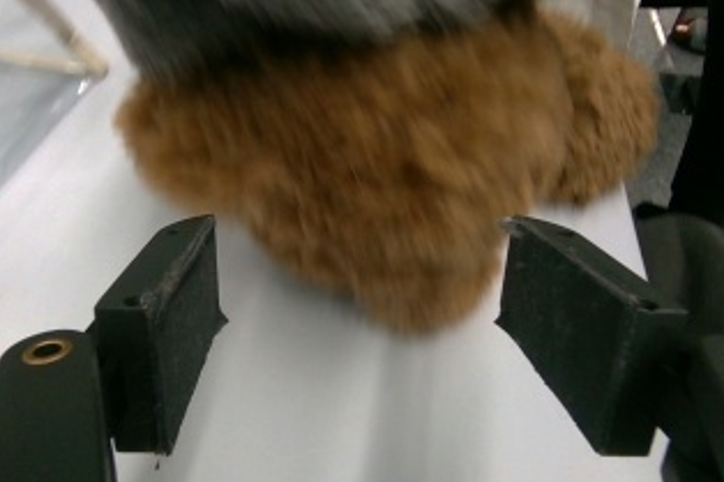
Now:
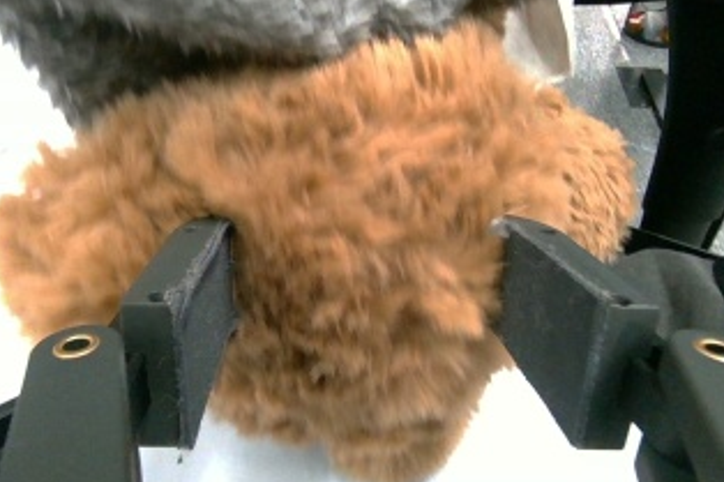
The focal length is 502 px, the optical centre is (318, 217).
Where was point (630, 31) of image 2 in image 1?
[677, 38]
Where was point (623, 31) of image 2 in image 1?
[670, 37]
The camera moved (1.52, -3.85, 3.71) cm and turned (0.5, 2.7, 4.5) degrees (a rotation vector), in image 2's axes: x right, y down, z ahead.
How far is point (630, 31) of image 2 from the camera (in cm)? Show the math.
Same point in image 1: (677, 38)
Lens distortion: small
With the camera's turn undone = (677, 38) rotated by (-0.5, -2.7, -4.5) degrees = (627, 23)
Shift in y = 23 - 31 = -8 px, too small to triangulate
Depth ≈ 140.0 cm
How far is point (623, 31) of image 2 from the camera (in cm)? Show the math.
Same point in image 1: (670, 37)
Lens distortion: small
With the camera's turn undone = (670, 37) rotated by (-0.5, -2.7, -4.5) degrees = (620, 22)
Shift in y = 22 - 31 = -9 px, too small to triangulate
Depth ≈ 142.3 cm
